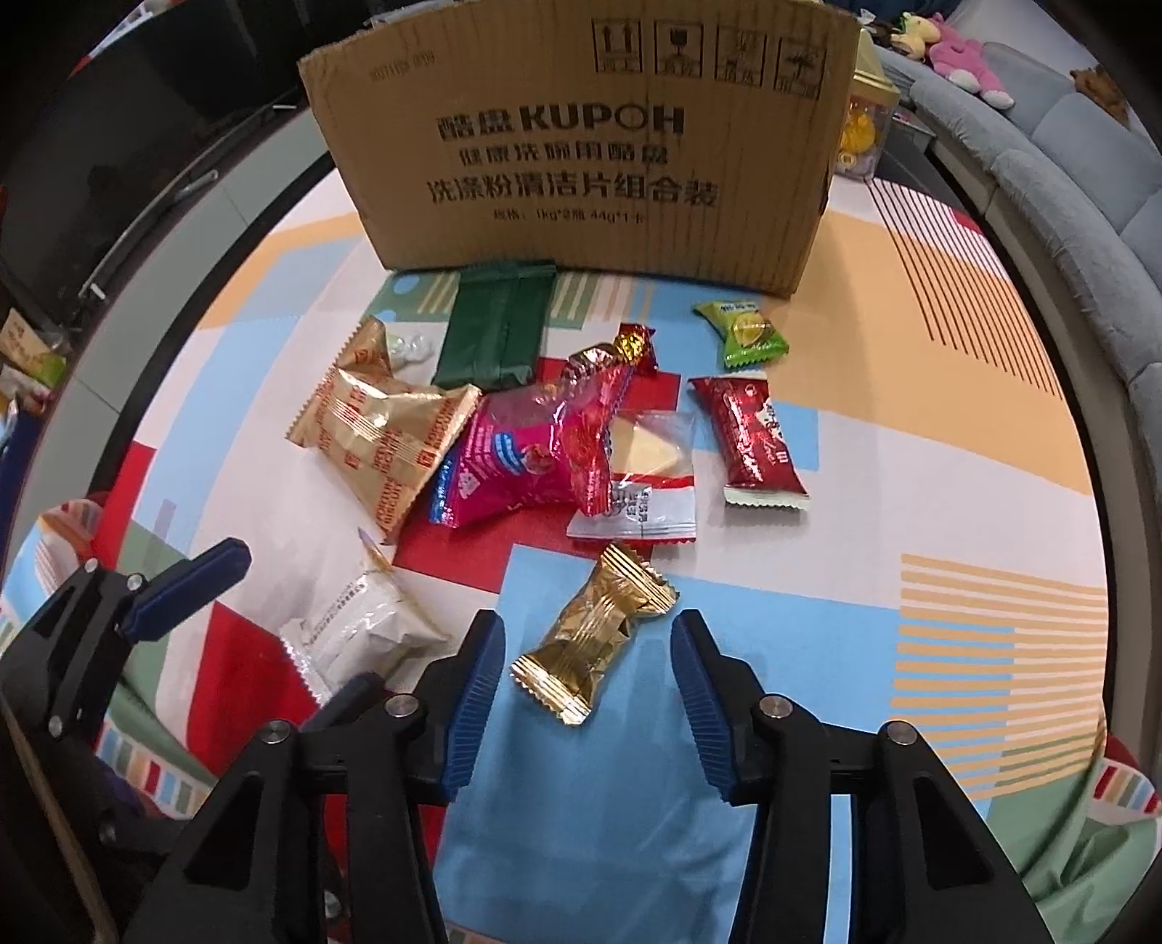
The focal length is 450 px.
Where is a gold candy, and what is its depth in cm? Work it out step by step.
Location: (595, 632)
Opposite edges: (539, 704), (649, 567)
Size in the image = sqrt((649 - 539)^2 + (704 - 567)^2) = 176 px
True size: about 5.5 cm
Distance from the camera = focal length * true size / size in the image = 450 * 5.5 / 176 = 14.1 cm
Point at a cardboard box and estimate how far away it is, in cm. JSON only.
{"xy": [581, 138], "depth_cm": 13.3}
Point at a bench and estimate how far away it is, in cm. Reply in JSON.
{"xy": [943, 465], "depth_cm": 15.2}
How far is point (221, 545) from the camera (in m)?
0.115
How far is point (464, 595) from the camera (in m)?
0.151
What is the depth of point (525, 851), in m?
0.114
